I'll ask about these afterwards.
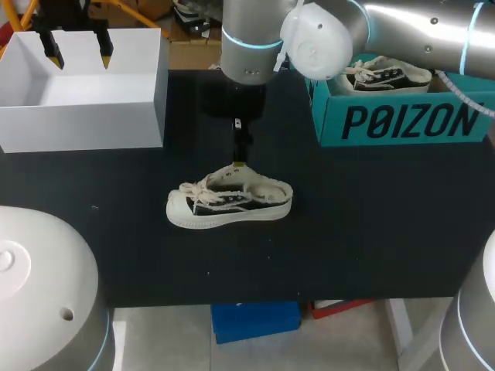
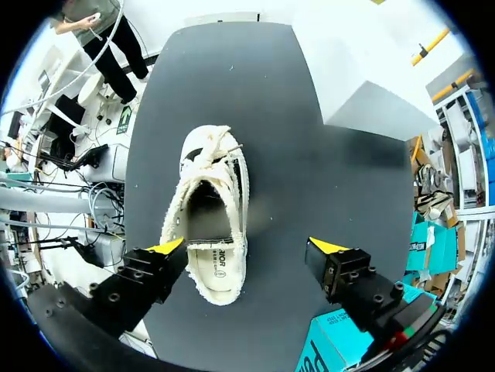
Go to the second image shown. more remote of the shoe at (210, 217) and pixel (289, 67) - Pixel (289, 67)
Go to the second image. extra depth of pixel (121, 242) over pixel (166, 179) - 47.4cm
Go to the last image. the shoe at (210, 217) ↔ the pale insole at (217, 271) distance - 8.5cm
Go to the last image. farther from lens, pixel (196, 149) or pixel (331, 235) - Pixel (331, 235)
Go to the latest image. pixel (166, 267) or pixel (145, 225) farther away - Pixel (145, 225)
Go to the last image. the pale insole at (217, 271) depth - 22.0cm
